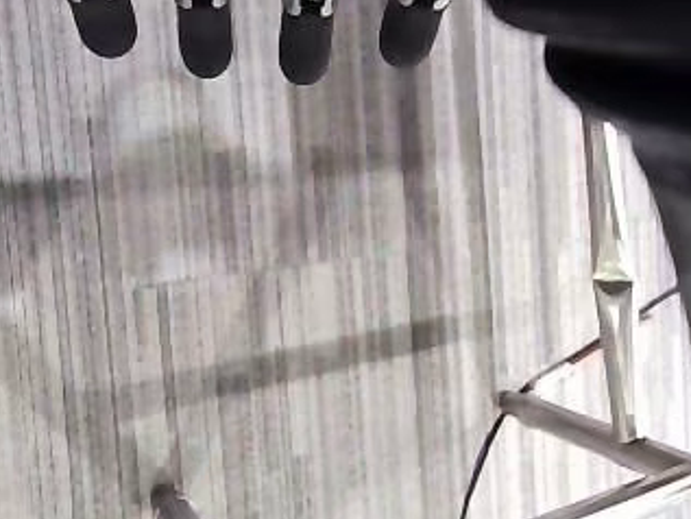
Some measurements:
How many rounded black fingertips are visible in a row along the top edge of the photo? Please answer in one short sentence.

There are four rounded black fingertips along the top edge.

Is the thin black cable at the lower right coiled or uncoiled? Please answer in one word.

Uncoiled

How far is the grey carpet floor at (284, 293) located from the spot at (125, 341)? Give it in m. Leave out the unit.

0.160

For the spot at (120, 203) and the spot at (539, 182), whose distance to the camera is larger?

spot at (539, 182)

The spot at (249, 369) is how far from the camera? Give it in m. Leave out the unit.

0.645

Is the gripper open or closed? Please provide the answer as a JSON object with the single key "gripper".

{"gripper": "open"}

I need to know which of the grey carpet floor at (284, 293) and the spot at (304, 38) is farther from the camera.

grey carpet floor at (284, 293)

